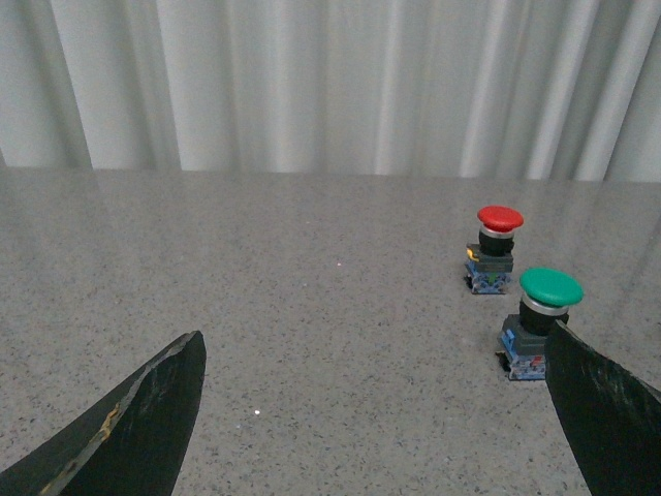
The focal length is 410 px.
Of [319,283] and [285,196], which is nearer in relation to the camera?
[319,283]

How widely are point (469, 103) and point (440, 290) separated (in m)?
0.37

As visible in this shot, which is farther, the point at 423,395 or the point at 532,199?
the point at 532,199

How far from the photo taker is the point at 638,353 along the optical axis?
319 mm

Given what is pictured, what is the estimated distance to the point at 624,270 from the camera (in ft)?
1.41

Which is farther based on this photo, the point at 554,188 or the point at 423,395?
the point at 554,188

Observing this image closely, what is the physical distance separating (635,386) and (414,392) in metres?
0.22

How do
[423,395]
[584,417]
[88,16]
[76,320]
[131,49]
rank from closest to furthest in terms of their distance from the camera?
[584,417]
[423,395]
[76,320]
[88,16]
[131,49]

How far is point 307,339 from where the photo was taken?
32.8 centimetres

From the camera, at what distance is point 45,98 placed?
0.65 m

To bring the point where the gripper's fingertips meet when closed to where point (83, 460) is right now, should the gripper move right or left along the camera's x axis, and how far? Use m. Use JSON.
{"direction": "left", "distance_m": 0.045}

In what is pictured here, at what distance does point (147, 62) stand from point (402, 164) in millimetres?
428

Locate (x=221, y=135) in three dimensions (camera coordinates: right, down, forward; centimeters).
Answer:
(-17.7, -19.3, 67.1)

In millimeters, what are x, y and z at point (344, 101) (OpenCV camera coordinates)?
(22, -236, 637)

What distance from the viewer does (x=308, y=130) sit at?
2.152 feet

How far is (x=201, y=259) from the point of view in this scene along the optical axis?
0.44 m

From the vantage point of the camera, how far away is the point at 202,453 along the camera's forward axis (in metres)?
0.24

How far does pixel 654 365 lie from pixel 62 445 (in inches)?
14.98

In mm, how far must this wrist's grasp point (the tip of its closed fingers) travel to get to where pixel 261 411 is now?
191

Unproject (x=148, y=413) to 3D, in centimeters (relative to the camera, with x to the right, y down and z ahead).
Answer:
(-3.3, 2.9, 7.3)

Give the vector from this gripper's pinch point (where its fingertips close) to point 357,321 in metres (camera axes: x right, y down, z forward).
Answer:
(0.015, 0.036, 0.247)

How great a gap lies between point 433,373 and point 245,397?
13.4 cm

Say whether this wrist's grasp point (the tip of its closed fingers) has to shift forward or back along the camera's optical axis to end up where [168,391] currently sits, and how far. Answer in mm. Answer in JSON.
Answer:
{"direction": "back", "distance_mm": 22}

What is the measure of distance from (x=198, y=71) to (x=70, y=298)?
400 mm

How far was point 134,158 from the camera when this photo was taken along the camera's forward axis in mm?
697

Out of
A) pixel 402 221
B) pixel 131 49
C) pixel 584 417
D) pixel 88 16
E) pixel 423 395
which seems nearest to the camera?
pixel 584 417

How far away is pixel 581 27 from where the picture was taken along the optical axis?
1.853ft
